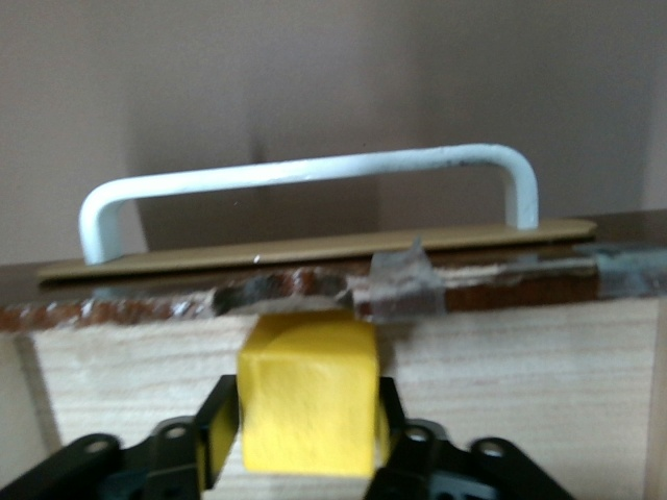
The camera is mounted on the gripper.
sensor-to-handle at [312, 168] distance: 5.5 inches
